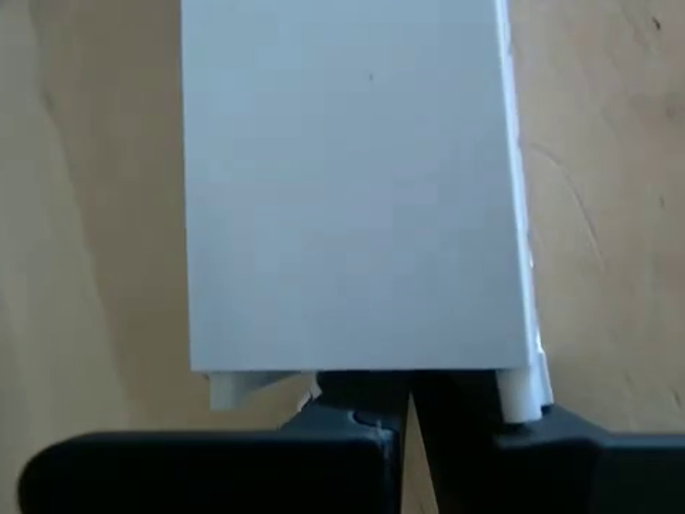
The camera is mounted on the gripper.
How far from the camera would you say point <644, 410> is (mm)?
I'd say 89 millimeters.

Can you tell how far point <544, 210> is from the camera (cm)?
It's 10.0 centimeters away.

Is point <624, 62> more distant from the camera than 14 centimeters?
no

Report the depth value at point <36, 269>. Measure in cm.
16.5 centimeters, roughly.

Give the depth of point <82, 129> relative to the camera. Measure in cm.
Around 16.2 centimeters.

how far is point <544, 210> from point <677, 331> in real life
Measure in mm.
Close to 36 millimeters.

